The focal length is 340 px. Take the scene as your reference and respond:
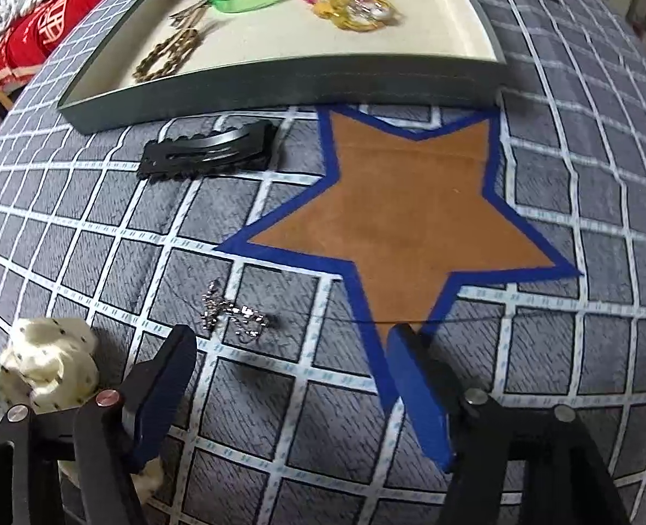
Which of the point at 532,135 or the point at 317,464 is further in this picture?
the point at 532,135

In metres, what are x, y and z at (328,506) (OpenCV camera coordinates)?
(0.005, 0.097, 0.109)

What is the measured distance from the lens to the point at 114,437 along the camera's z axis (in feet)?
0.199

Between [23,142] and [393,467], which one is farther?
[23,142]

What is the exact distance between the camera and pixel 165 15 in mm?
246

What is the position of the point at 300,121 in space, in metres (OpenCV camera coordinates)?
(-0.011, -0.076, 0.169)

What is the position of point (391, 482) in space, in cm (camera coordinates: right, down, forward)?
(2.9, 8.5, 10.8)

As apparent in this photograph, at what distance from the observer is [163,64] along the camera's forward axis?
0.683ft

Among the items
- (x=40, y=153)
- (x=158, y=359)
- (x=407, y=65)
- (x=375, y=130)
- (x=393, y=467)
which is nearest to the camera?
(x=158, y=359)

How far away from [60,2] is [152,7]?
53.41 inches

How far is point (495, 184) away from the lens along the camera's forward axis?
0.143 meters

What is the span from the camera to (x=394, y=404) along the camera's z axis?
0.119 meters

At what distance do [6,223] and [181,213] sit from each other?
19.4cm

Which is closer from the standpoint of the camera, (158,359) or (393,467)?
(158,359)

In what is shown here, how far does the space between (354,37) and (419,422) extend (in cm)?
21.9

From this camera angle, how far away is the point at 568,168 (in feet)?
0.460

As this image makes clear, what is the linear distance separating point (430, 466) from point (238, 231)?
0.132 meters

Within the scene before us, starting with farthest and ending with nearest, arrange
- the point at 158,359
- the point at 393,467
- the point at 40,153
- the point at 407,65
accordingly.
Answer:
the point at 40,153 > the point at 407,65 > the point at 393,467 > the point at 158,359

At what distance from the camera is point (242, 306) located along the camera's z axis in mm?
140

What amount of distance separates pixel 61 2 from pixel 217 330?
1.653m

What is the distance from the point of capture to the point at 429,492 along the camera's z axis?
10.5 centimetres

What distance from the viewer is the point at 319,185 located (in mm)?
154

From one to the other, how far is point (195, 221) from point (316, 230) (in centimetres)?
6.1
